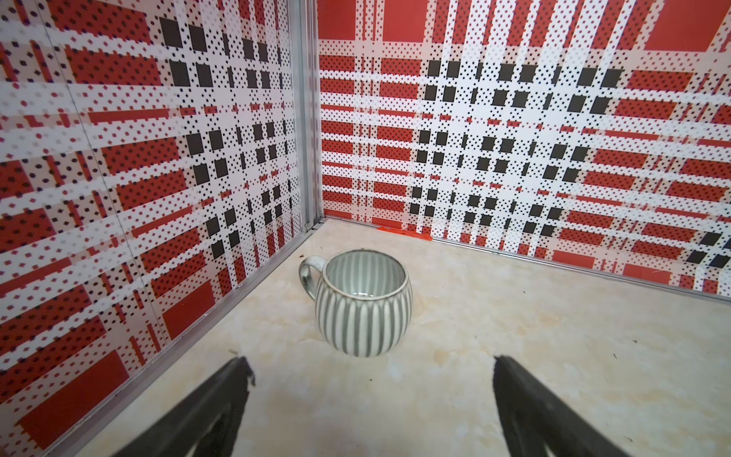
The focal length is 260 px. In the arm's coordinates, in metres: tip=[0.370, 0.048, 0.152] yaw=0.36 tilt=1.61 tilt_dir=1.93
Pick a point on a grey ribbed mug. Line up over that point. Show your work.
Grey ribbed mug: pixel (369, 322)
Where the gripper would land: below the picture
Gap right in the picture ≈ 0.006 m
Gap up in the picture ≈ 0.111 m
Picture right, in the arm's axes = (cos(yaw), sin(yaw)) = (cos(0.36), sin(0.36)) = (0.936, 0.352)
Picture up, in the arm's axes = (-sin(yaw), cos(yaw)) = (-0.352, 0.936)
Move = gap right × picture right + gap up × picture up = 0.006 × (0.936, 0.352) + 0.111 × (-0.352, 0.936) = (-0.033, 0.106) m
Goal = tip + move = (0.370, 0.048) + (-0.033, 0.106) = (0.337, 0.154) m
Distance to move = √((-0.033)² + 0.106²) = 0.111 m
Lined up already (within 0.02 m)? 0.111 ≥ 0.02, so no
